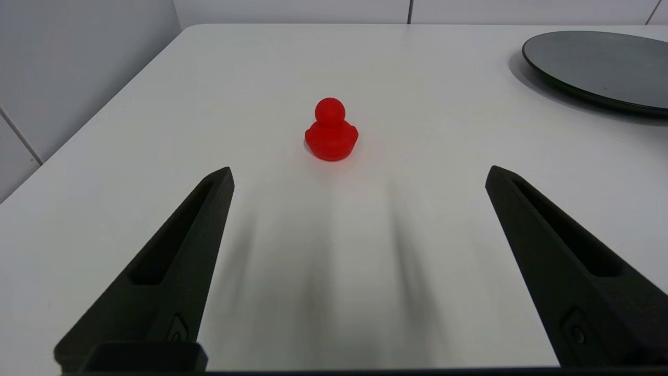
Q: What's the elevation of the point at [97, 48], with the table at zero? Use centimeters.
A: around 4.5 centimeters
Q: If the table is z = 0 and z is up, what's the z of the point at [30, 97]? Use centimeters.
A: around 4.5 centimeters
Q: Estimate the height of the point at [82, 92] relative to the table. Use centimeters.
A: around 2.0 centimeters
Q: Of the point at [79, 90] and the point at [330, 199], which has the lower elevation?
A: the point at [330, 199]
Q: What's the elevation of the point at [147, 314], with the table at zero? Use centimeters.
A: around 11.6 centimeters
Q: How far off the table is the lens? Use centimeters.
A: around 17.9 centimeters
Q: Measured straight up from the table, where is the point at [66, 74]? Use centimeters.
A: around 4.2 centimeters
